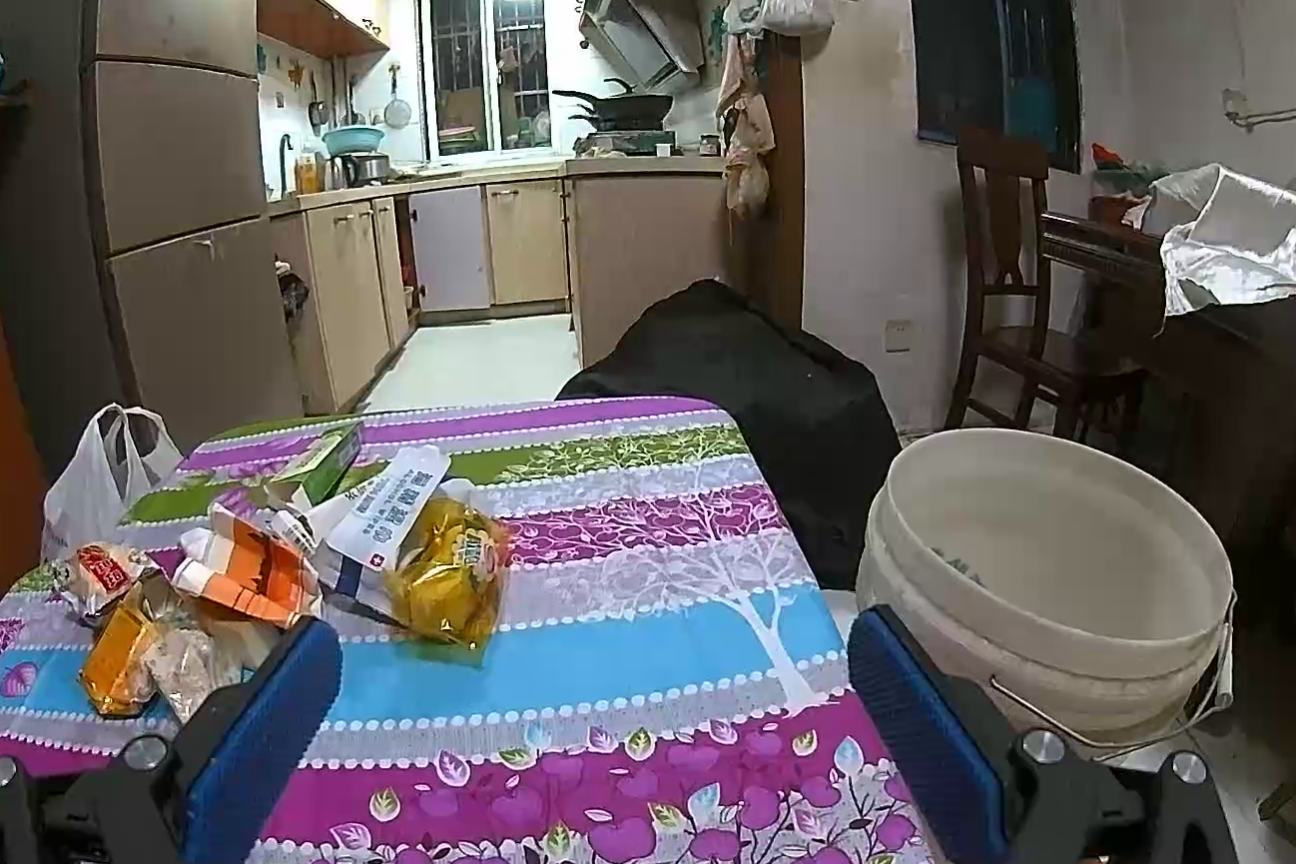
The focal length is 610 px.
To pick up the yellow wrapper at <444, 586>, how wide is it across?
Answer: My estimate is 6.5cm.
How far off is the white bucket at <1038, 564> from whoever took this picture?
Answer: The camera is 39.6cm from the white bucket at <1038, 564>.
Distance from camera: which is greater, the yellow wrapper at <444, 586> or the black bag at <811, 416>?
Answer: The black bag sits farther back.
